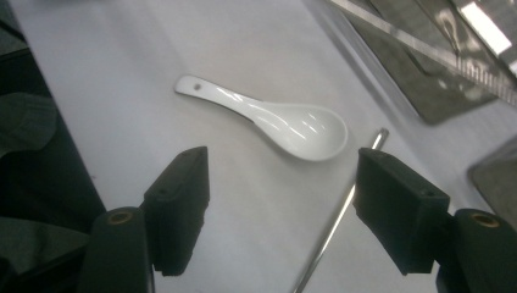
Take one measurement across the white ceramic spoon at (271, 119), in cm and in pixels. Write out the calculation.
Real span ≈ 13.4 cm
Opposite edges: (174, 87), (346, 144)
Apparent span = √((346 − 174)² + (144 − 87)²) = 181 px
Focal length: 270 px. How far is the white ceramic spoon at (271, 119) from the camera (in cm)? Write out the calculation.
Distance from the camera = focal length × real span ÷ apparent span = 270 × 13.4 ÷ 181 = 20.0 cm
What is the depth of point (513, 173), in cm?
17.3
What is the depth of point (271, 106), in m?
0.199
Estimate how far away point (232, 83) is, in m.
0.213
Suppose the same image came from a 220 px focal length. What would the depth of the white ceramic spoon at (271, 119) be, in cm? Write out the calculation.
Distance from the camera = focal length × real span ÷ apparent span = 220 × 13.4 ÷ 181 = 16.3 cm
